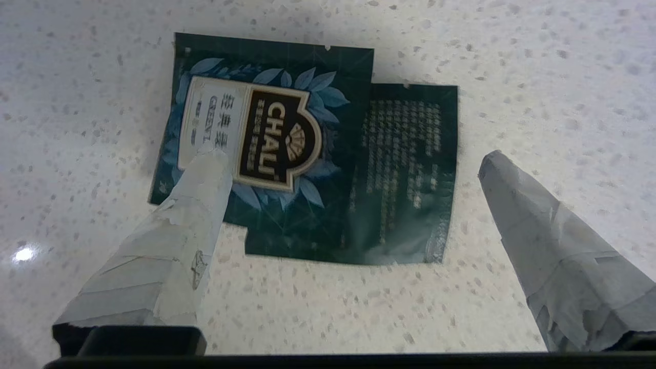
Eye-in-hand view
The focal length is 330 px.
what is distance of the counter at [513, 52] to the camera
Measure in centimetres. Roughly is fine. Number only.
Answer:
12
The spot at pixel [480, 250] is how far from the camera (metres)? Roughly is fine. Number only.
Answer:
0.13
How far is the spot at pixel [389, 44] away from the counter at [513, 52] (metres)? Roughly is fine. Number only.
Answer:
0.05
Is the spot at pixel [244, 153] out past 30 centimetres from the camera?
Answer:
No
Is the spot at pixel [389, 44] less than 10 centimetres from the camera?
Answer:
No
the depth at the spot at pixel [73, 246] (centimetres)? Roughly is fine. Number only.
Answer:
15
